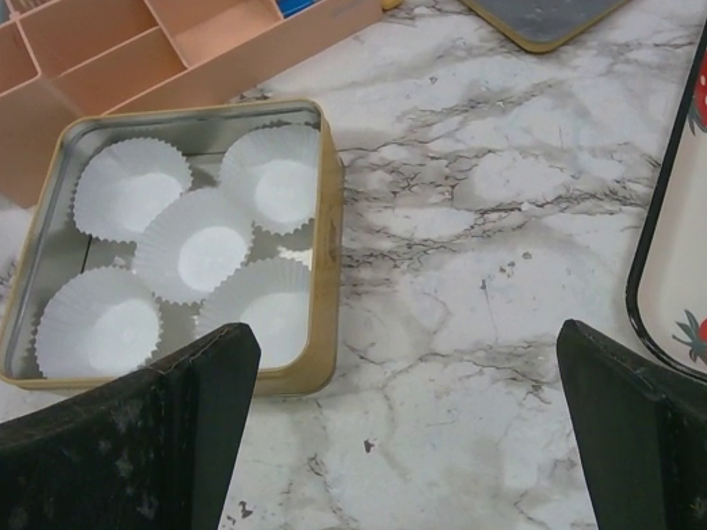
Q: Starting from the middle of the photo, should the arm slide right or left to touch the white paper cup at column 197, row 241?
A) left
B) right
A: A
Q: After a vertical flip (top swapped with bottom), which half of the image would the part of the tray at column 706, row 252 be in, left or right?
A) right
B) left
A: A
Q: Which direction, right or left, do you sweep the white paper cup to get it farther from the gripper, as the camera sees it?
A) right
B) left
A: B
